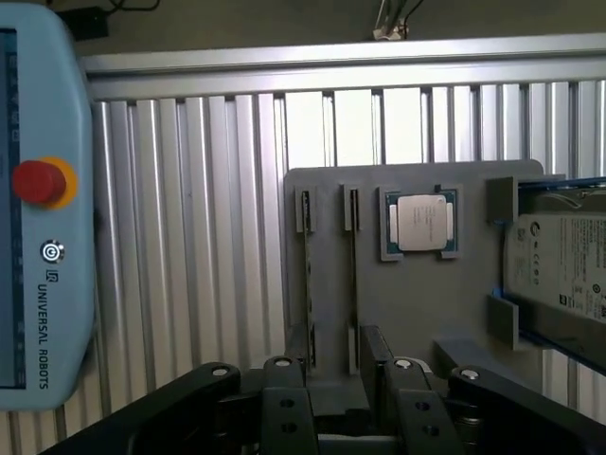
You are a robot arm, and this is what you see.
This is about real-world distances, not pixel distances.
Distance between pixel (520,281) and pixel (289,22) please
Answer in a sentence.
The distance of pixel (520,281) from pixel (289,22) is about 1075 millimetres.
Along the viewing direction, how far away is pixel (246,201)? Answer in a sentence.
In this image, the depth of pixel (246,201) is roughly 306 millimetres.
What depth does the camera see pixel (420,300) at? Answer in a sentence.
Along the camera's viewing axis, pixel (420,300) is 302 millimetres out.
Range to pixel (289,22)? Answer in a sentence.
The distance from the camera to pixel (289,22) is 1098 millimetres.
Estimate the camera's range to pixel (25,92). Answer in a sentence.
Pixel (25,92) has a depth from the camera of 259 millimetres.
